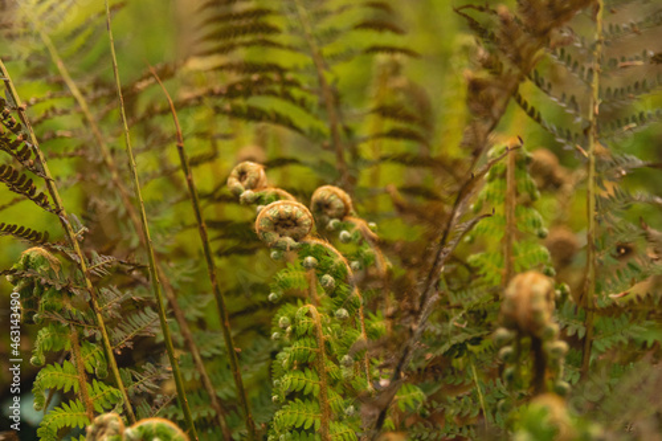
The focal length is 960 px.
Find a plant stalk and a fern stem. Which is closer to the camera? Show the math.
Plant stalk: at (134, 221), depth ≈ 71.4 cm
Fern stem: at (148, 246), depth ≈ 51.7 cm
Comparison: 51.7 < 71.4
Closer to the camera: fern stem
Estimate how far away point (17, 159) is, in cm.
52.7
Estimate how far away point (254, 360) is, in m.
0.671
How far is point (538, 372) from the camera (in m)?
0.439
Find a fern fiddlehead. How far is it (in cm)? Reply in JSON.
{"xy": [531, 326], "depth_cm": 42.3}
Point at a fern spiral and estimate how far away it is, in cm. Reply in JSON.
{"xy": [283, 224], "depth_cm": 53.2}
